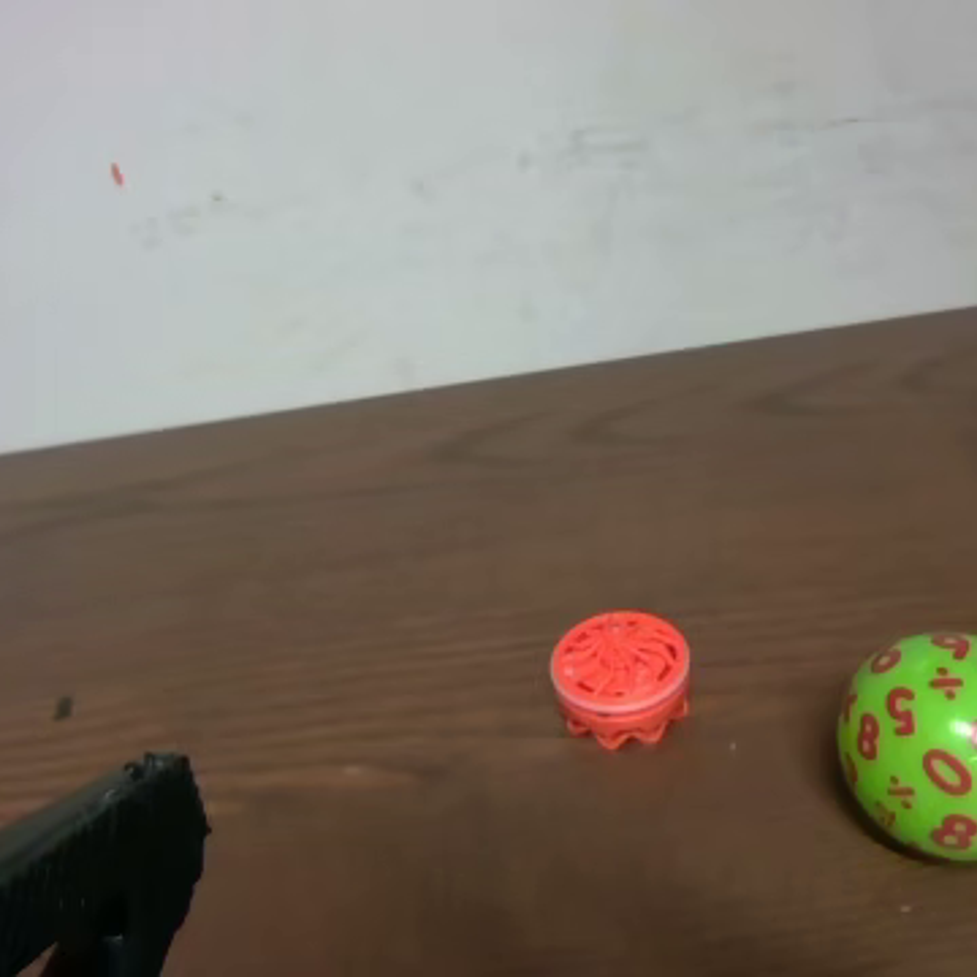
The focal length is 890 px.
1. Suppose the planner mirrors the frame horizontally. Which side, right or left, holds the ball?
Left
2. Is a leftward move in the image the correct choice for getting from the orange disc to the ball?
No
